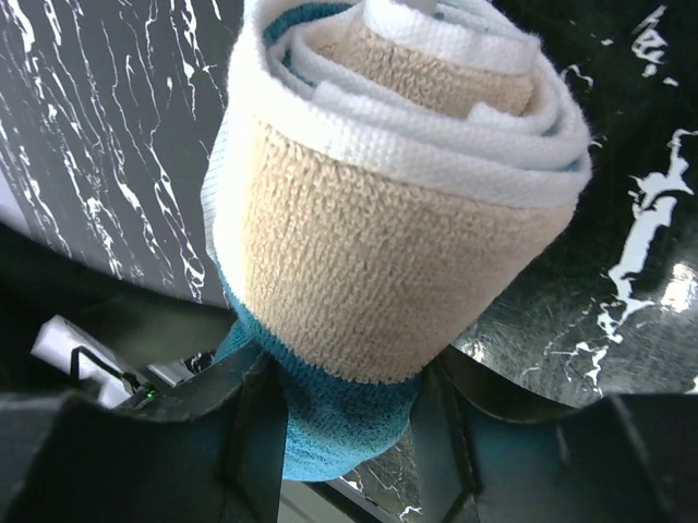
How far does the towel at column 400, row 160 sit from the gripper fingertips? (Unit: millimeters) Digits only.
Answer:
93
